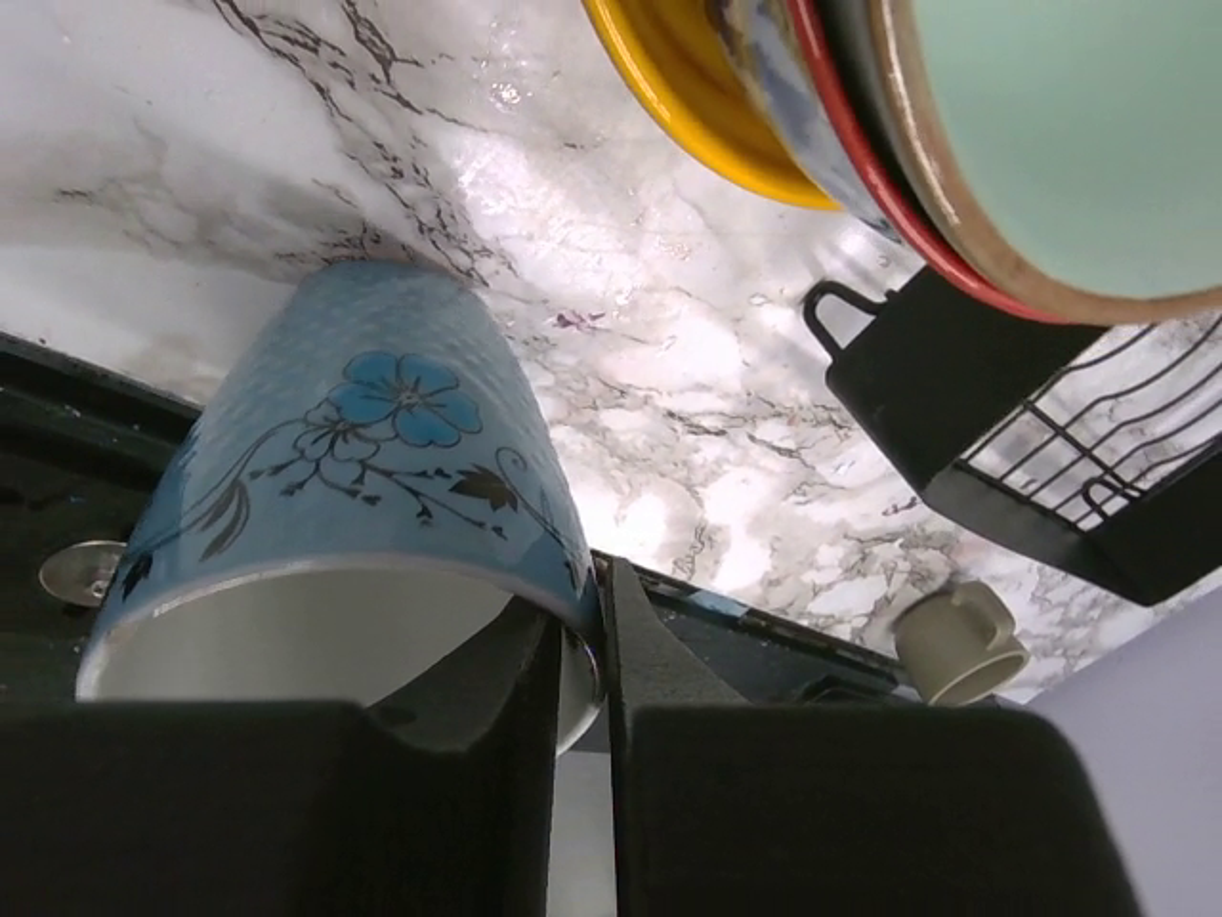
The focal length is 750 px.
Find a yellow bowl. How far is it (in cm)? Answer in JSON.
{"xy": [663, 48], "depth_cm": 9.6}
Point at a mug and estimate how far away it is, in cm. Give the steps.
Position in the image: (961, 650)
Edge pixels: (907, 671), (1013, 618)
Size in pixels = √((1013 − 907)² + (671 − 618)²) = 119 px
Physical size ≈ 6.9 cm
Depth = focal length × physical size / size in pixels = 750 × 6.9 / 119 = 43.5 cm
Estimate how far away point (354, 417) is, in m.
0.115
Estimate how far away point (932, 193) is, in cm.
6.6
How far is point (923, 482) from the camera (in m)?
0.193
